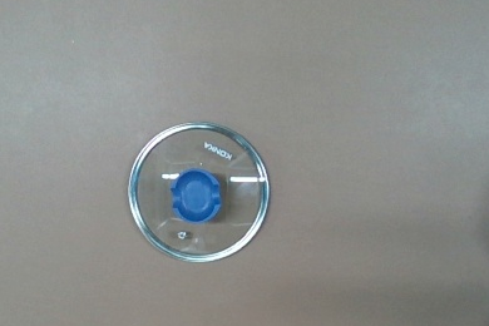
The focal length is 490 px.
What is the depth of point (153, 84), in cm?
58.6
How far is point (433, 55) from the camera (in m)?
0.562
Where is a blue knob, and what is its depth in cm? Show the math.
Pixel: (196, 188)
Endpoints: (193, 168), (199, 222)
Span in the image = √((199 - 193)² + (222 - 168)²) = 54 px
Physical span ≈ 6.1 cm
Distance = focal length · physical span / span in the image = 490 · 6.1 / 54 = 55.4 cm
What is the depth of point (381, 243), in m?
0.605
